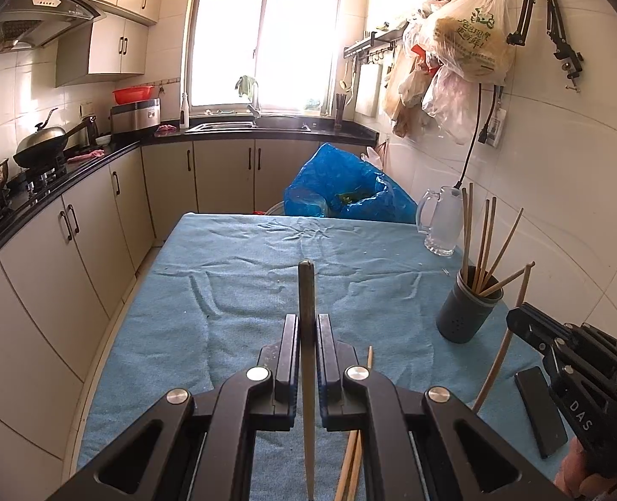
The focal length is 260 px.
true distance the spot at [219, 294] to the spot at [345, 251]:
0.267 meters
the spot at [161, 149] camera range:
1.290 meters
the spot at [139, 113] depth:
1.113 meters
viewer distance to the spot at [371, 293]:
0.432 meters
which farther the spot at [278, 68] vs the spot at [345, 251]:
the spot at [278, 68]
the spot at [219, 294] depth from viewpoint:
0.389 meters
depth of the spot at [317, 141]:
1.407 meters
